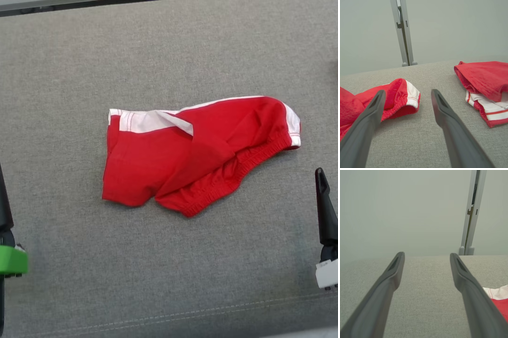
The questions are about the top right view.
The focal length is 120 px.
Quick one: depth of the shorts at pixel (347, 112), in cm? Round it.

I'd estimate 19cm.

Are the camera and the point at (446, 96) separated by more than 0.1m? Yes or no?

yes

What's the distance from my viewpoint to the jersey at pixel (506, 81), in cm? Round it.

22cm.

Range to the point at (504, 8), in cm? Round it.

Maybe 70cm.

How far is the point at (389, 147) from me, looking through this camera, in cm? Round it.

Its depth is about 18cm.

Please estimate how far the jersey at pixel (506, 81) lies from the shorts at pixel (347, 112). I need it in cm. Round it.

They're about 28cm apart.

